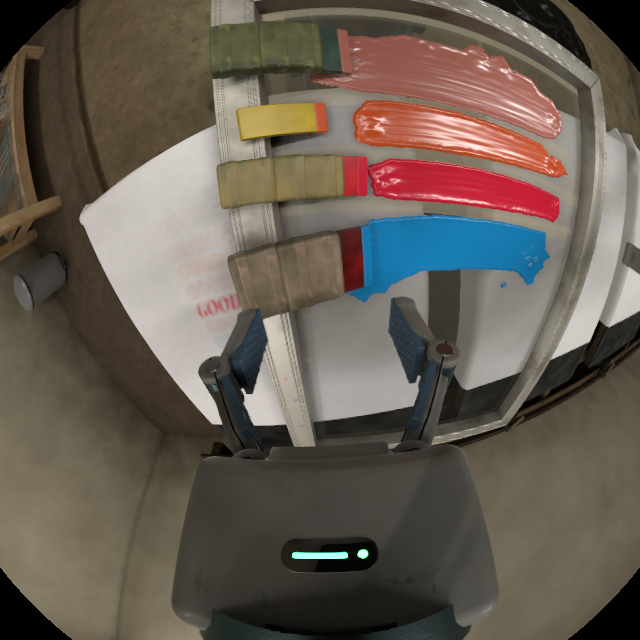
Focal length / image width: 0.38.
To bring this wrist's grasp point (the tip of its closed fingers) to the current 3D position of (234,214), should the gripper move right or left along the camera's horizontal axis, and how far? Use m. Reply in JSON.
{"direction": "left", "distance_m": 0.070}

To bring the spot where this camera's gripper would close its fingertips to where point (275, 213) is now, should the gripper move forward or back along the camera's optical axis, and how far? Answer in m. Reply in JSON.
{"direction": "forward", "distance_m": 0.039}

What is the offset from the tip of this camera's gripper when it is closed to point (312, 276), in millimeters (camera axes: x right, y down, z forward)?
(-10, -39, 53)

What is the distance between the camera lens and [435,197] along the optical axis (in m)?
0.178

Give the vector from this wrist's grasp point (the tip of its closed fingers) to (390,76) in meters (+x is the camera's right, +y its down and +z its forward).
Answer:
(0.053, -0.200, -0.017)

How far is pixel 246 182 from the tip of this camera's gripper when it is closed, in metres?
0.111

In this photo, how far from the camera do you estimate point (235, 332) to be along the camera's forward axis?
0.392 feet

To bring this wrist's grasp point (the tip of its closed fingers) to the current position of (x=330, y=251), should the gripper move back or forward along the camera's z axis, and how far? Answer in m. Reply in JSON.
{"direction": "forward", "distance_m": 0.047}

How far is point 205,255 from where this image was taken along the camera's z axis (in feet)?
0.693

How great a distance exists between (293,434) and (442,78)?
0.465 meters

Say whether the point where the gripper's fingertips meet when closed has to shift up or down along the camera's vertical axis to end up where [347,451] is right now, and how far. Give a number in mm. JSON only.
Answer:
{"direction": "down", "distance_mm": 30}

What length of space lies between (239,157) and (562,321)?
17.18 inches

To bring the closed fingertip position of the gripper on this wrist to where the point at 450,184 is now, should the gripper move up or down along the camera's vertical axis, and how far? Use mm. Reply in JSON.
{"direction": "up", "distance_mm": 124}

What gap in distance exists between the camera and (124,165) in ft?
2.318

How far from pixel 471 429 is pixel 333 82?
1.750 ft

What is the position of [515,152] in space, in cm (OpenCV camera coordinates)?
(19.1, -16.4, 14.2)

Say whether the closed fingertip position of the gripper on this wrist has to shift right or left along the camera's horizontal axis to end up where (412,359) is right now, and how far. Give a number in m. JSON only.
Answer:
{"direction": "right", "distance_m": 0.038}

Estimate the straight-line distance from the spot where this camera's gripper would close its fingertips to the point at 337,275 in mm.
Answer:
74

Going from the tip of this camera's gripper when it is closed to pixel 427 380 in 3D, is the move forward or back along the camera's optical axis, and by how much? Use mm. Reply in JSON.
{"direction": "back", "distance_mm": 53}

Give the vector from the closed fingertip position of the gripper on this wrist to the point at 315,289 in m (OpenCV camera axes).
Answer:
(-0.008, -0.029, 0.060)
